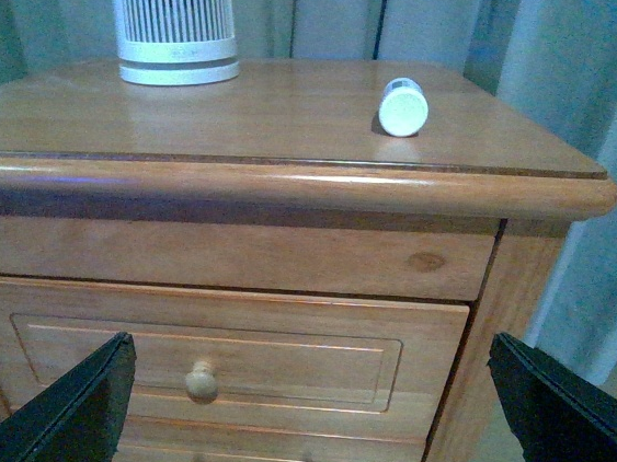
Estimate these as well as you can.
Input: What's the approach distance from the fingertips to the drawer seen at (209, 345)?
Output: about 166 mm
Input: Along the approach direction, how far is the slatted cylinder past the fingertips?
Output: about 386 mm
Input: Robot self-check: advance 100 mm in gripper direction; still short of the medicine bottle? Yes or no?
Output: yes
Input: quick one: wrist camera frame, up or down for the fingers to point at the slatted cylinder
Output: up
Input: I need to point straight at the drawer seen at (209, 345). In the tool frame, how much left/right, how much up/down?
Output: 56 mm to the left, 149 mm down
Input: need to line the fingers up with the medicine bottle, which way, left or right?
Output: right
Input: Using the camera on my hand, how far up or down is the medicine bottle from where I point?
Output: 13 mm up
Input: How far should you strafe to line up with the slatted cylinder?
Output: 103 mm to the left
